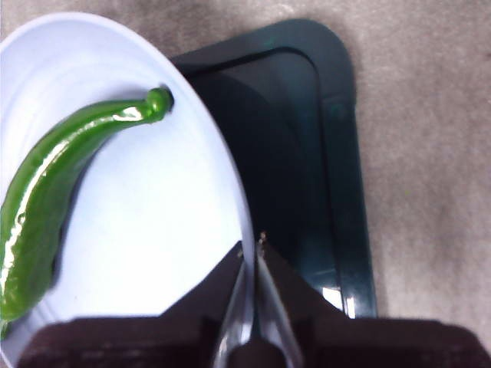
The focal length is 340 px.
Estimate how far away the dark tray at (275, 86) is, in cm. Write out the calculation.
Real span ≈ 12.0 cm
Opposite edges: (248, 34), (375, 296)
Apparent span = √((375 − 248)² + (296 − 34)²) = 291 px
Depth = focal length × real span / apparent span = 340 × 12.0 / 291 = 14.0 cm
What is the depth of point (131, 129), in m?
0.16
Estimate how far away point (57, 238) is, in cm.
19.4
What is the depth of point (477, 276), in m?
0.12
